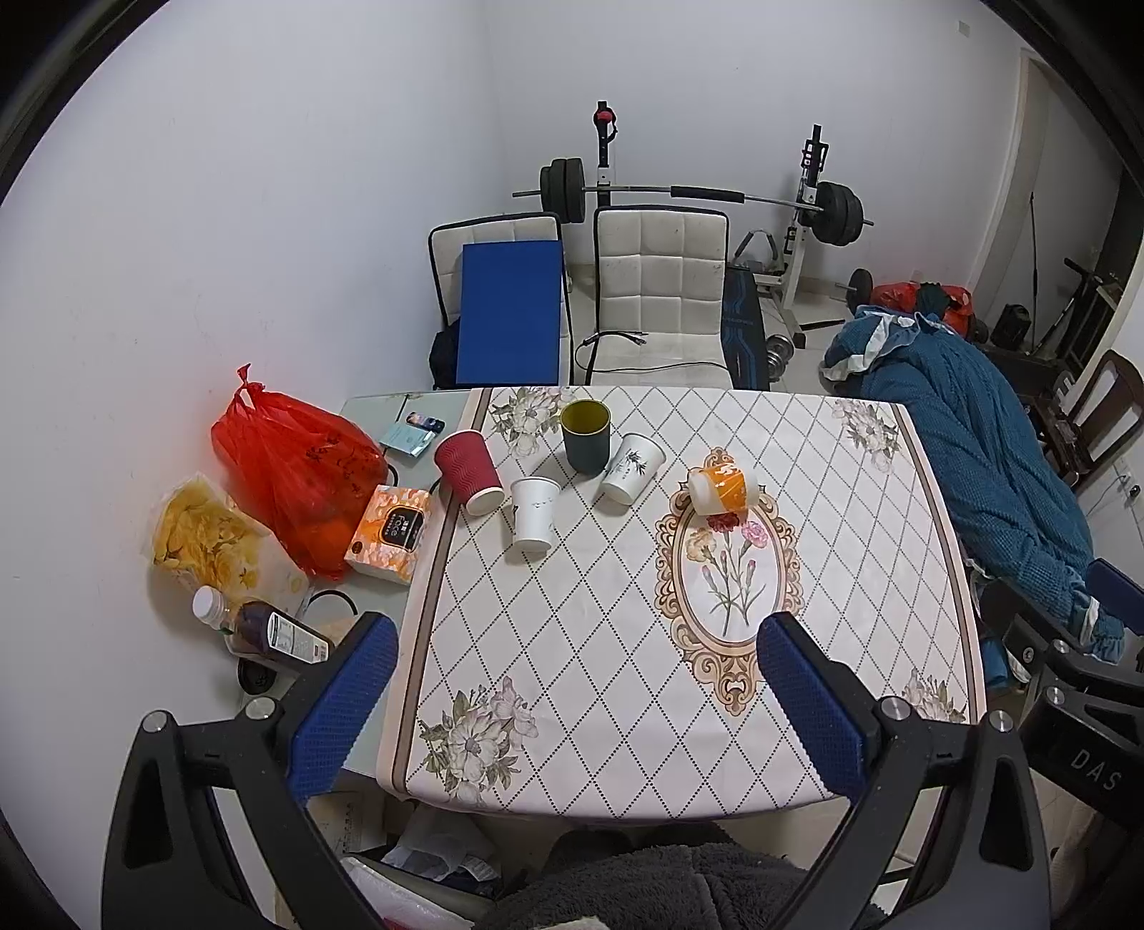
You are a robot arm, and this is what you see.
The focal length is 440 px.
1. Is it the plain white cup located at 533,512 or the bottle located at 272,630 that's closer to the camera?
The bottle is closest.
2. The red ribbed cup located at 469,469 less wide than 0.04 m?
No
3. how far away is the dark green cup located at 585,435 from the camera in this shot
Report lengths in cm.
It's roughly 59.3 cm from the lens.
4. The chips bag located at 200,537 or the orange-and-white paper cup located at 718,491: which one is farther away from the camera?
It's the orange-and-white paper cup.
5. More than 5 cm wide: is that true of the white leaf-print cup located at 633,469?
Yes
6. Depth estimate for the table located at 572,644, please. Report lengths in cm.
It's 52.8 cm away.
